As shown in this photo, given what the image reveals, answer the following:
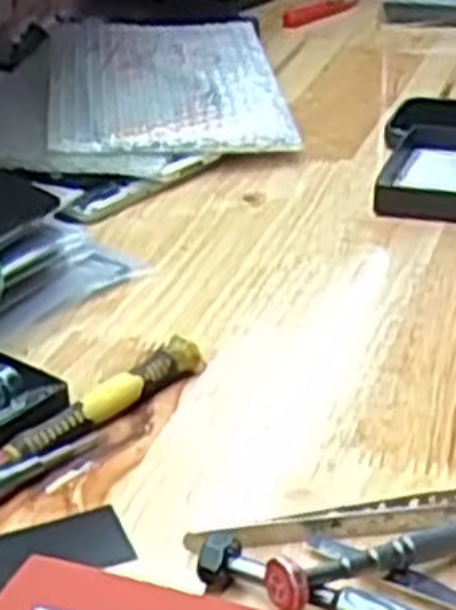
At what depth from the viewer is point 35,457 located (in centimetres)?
38.4

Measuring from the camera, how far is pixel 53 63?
782 millimetres

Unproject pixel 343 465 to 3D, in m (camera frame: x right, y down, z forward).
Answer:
(0.042, 0.058, 0.389)

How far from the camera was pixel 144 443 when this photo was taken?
40.4 centimetres

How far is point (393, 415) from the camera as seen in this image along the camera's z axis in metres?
0.416

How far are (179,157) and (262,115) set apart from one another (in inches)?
2.70

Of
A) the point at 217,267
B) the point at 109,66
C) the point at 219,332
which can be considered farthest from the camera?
the point at 109,66

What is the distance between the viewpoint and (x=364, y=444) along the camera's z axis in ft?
1.309

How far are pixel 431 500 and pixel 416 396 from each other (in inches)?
2.96

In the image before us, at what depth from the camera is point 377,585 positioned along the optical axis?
0.316m

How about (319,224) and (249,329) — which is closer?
(249,329)

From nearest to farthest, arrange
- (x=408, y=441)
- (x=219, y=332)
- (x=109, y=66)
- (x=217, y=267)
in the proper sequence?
(x=408, y=441) → (x=219, y=332) → (x=217, y=267) → (x=109, y=66)

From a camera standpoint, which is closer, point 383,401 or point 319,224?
point 383,401

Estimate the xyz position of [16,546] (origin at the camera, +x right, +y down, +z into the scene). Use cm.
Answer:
(-7.0, 8.0, 34.9)

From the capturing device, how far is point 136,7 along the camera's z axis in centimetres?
106.7

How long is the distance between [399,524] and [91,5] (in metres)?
0.830

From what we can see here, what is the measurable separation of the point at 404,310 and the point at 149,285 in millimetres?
122

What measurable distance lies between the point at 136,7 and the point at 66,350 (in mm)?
666

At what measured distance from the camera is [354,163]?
0.668 meters

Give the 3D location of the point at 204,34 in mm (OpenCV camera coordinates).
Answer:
(-18, -193, 807)

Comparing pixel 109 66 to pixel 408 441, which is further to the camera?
pixel 109 66

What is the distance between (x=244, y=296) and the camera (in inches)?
20.11

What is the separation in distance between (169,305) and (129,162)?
152 mm
